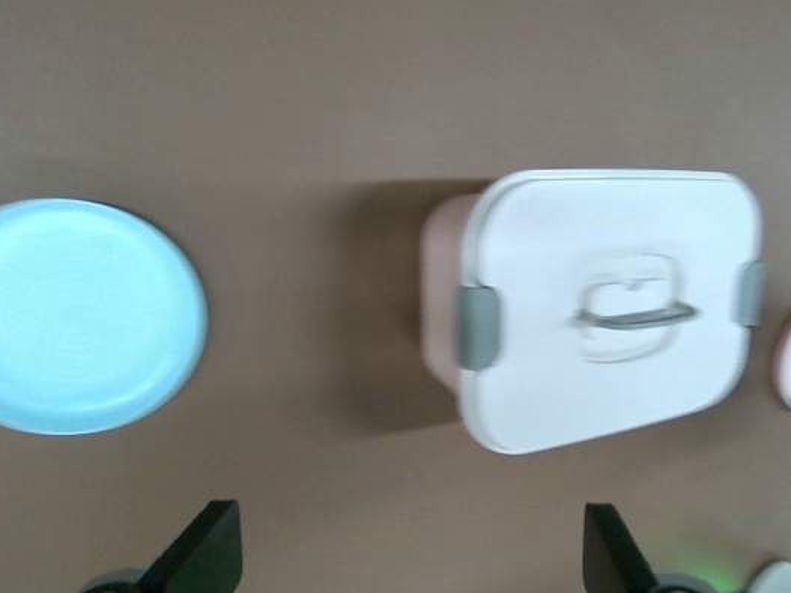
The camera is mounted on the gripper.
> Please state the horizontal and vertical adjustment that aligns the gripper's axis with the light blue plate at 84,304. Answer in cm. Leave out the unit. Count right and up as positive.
(-27.8, 4.4)
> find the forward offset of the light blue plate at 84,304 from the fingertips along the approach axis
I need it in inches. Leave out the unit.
11.7
